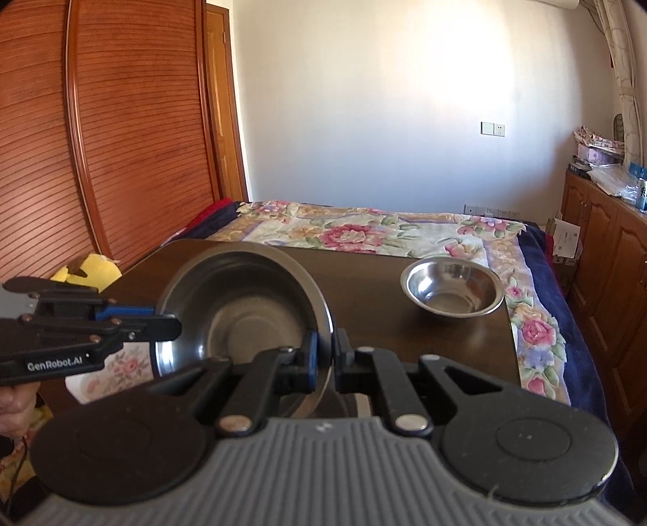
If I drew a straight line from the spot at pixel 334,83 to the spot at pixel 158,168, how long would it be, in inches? Approximately 54.8 inches
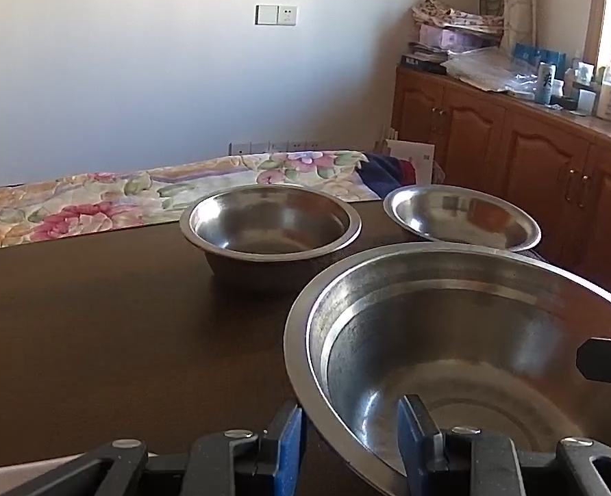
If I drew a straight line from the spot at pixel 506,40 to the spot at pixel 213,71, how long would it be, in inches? Approximately 47.3 inches
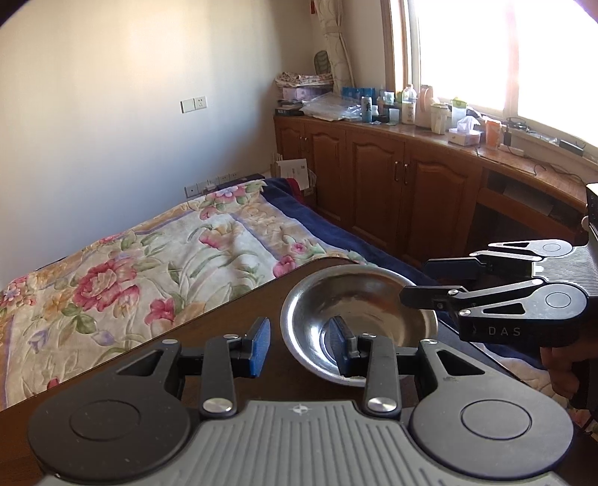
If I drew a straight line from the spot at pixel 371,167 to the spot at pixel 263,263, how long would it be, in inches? Approximately 33.4 inches
